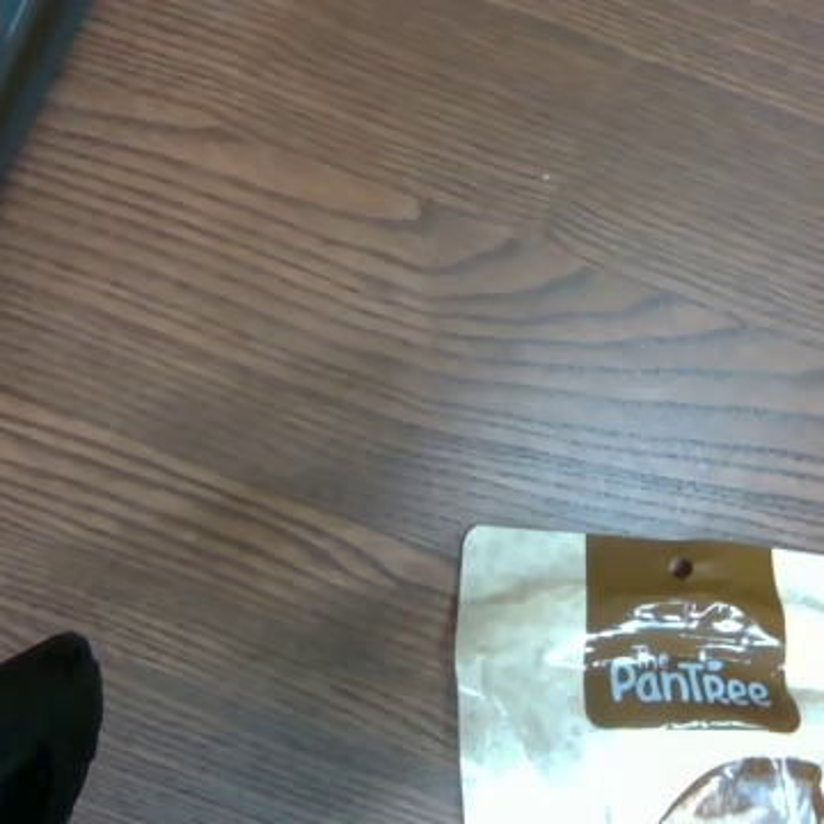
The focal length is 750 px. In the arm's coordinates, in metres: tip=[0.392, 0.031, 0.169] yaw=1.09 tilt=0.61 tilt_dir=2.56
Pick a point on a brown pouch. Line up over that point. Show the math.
Brown pouch: at (671, 662)
Where the gripper would land: (439, 577)
Offset right in the picture ≈ 0.077 m
Offset up in the picture ≈ -0.025 m
Picture right, in the arm's axes = (cos(yaw), sin(yaw)) = (cos(1.09), sin(1.09)) = (0.462, 0.887)
Picture up, in the arm's axes = (-sin(yaw), cos(yaw)) = (-0.887, 0.462)
Move = offset right · picture right + offset up · picture up = 0.077 · (0.462, 0.887) + (-0.025) · (-0.887, 0.462) = (0.058, 0.057) m
Target = tip + move = (0.392, 0.031) + (0.058, 0.057) = (0.450, 0.088) m
Length of the move = √(0.058² + 0.057²) = 0.081 m
Lined up before moving (within 0.02 m)? 0.081 ≥ 0.02, so no
